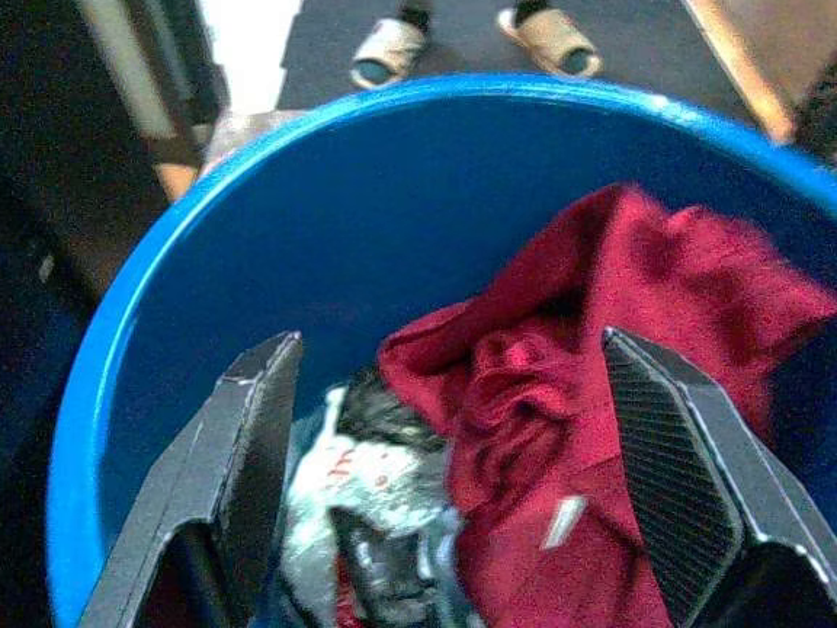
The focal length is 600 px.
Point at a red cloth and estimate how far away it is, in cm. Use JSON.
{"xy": [548, 417], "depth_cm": 25.2}
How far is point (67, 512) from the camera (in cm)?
15.7
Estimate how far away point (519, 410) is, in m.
0.260
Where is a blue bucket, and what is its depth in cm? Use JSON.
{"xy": [348, 198], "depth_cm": 30.5}
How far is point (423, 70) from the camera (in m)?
1.222
